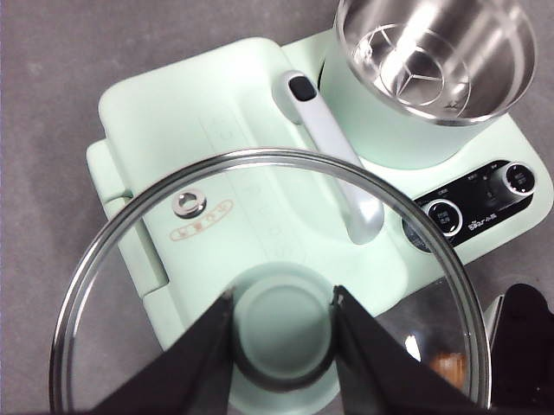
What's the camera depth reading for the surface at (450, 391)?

7.0 cm.

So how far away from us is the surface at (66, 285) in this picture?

35.2 cm.

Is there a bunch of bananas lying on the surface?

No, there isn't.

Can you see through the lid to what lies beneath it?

Yes, the lid is transparent and the appliance shows through it.

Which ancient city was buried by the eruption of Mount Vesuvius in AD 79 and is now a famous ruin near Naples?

Pompeii was buried by the eruption of Mount Vesuvius in AD 79.

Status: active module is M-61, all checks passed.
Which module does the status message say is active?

M-61

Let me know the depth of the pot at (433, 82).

35.8 cm.

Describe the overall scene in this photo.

A pale mint-green kitchen appliance with a closed cover and a control panel sits on a dark grey surface, next to a round metal-lined pot. A clear lid with a metal rim and a round green knob is in front of it, with dark gripper fingers around the knob.

